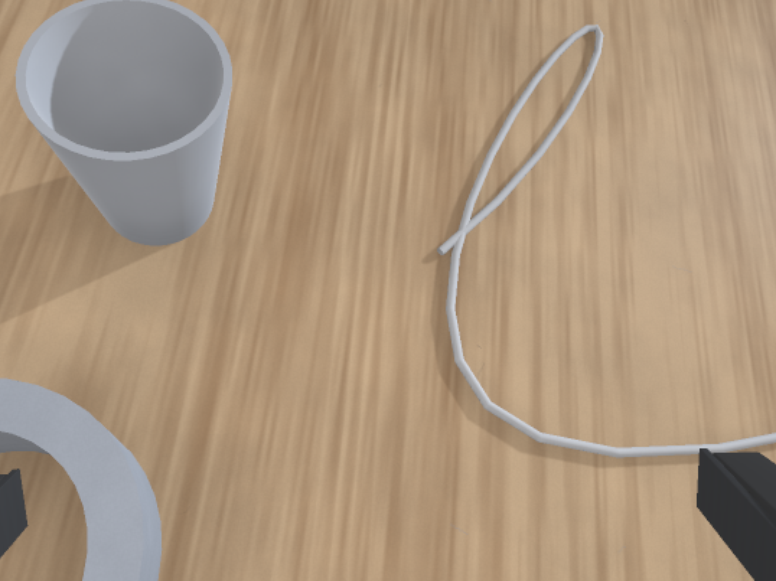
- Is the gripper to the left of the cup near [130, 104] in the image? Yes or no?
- No.
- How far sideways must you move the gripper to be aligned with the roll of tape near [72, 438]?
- About 9.4 cm left.
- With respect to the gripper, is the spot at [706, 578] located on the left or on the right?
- Should be right.
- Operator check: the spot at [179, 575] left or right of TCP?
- Confirmed: left.
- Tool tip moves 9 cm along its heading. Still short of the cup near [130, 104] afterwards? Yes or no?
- Yes.
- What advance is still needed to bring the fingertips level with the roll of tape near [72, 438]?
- 11.5 cm from the fingertips.
